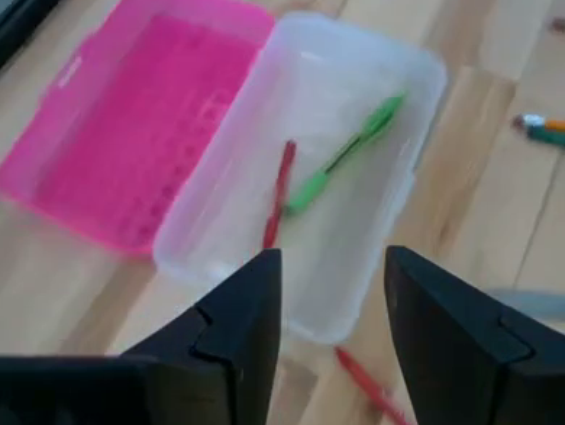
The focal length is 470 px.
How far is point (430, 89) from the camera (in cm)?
34.7
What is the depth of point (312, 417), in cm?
28.3
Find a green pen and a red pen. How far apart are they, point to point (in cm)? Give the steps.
Green pen: pixel (378, 121), depth ≈ 34.7 cm
Red pen: pixel (355, 370), depth ≈ 28.7 cm
Offset across the image ≈ 16.3 cm
Depth offset = 34.7 - 28.7 = 6.0 cm
Total distance = sqrt(offset across the image^2 + depth offset^2) = sqrt(16.3^2 + 6.0^2) = 17.4 cm
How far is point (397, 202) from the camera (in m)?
0.29
